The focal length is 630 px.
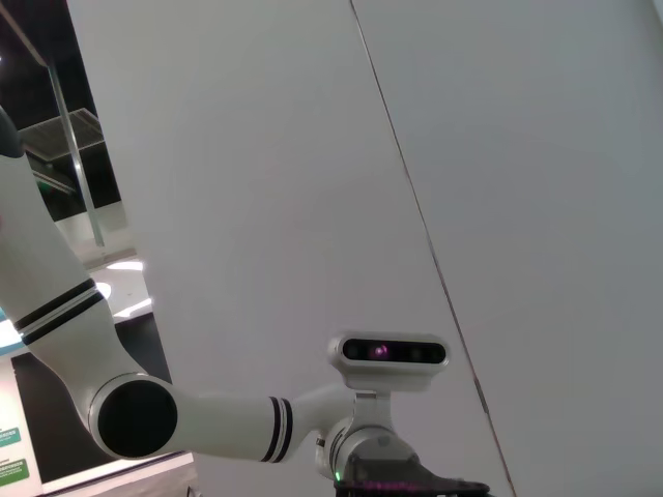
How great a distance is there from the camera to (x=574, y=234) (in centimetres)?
79.0

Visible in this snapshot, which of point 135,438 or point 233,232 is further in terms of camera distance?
point 233,232

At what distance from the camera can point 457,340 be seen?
805 mm

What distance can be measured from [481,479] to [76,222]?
5230 millimetres

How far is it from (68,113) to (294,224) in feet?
13.690

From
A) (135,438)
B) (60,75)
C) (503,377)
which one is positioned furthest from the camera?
(60,75)

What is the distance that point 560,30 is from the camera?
31.07 inches

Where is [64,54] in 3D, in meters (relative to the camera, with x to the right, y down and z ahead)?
(-1.743, -1.247, 4.036)

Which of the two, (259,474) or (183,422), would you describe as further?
(259,474)

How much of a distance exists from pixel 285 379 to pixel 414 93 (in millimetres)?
411

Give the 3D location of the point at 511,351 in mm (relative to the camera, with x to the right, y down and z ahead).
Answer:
(218, 129, 796)

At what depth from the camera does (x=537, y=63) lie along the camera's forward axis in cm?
79.4

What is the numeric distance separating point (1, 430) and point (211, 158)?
4243 millimetres

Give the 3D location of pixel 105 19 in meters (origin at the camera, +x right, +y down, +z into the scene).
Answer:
(-0.329, -0.326, 0.894)

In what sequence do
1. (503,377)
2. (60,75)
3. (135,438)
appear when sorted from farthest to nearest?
(60,75)
(503,377)
(135,438)

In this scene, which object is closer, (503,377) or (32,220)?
(32,220)

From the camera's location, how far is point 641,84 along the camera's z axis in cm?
77.8

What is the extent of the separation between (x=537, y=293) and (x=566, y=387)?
121mm

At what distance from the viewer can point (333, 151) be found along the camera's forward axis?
0.832 metres

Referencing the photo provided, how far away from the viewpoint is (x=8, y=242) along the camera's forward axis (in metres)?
0.490

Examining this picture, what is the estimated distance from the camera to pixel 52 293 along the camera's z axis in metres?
0.504

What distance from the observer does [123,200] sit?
884 mm

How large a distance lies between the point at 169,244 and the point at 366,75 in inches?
13.86
